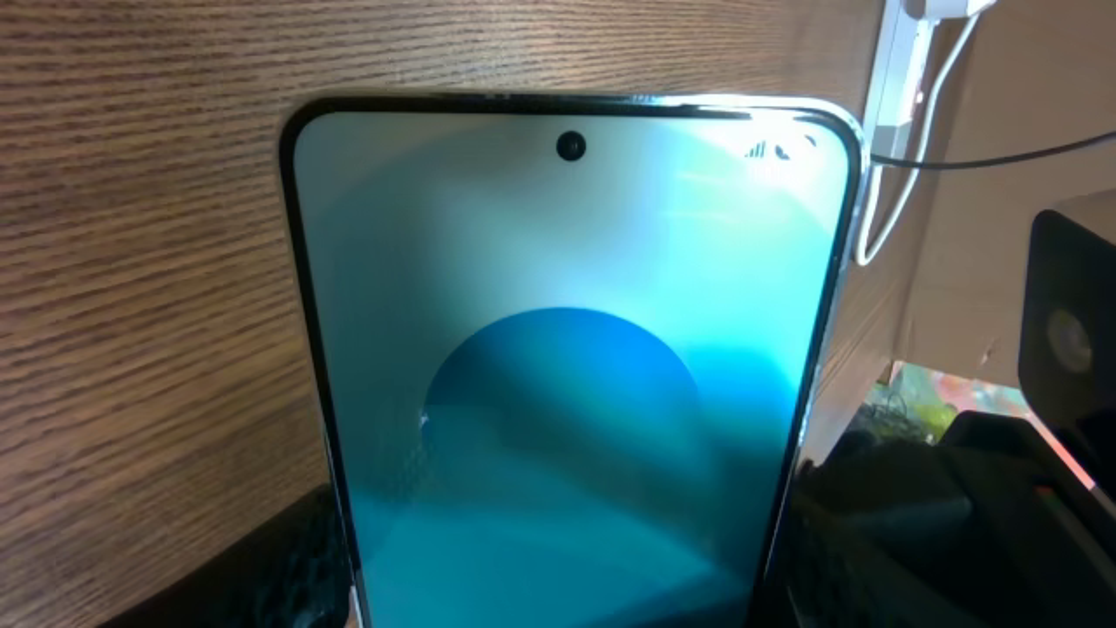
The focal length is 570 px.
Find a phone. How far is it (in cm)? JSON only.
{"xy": [571, 252], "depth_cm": 6.9}
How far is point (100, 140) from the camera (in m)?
0.096
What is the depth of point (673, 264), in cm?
6.9
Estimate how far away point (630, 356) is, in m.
0.074
